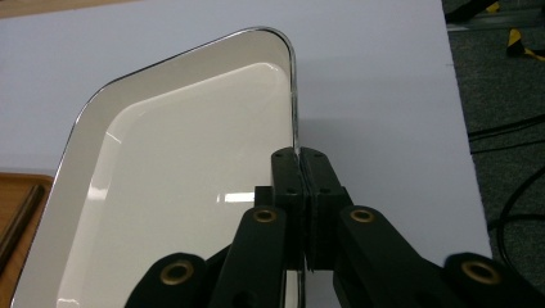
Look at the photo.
From the camera's viewpoint, the farther of the white square dish at (174, 193) and the point at (327, 176) is the white square dish at (174, 193).
From the camera's viewpoint, the farther of the point at (268, 157) and the point at (532, 58) is the point at (532, 58).
From the camera's viewpoint, the farther of the point at (508, 23) and the point at (405, 23) is the point at (508, 23).
From the camera's viewpoint, the farther of the point at (463, 182) and the point at (52, 193) is the point at (52, 193).
From the point at (327, 176) to the white square dish at (174, 193) it is 98 mm.
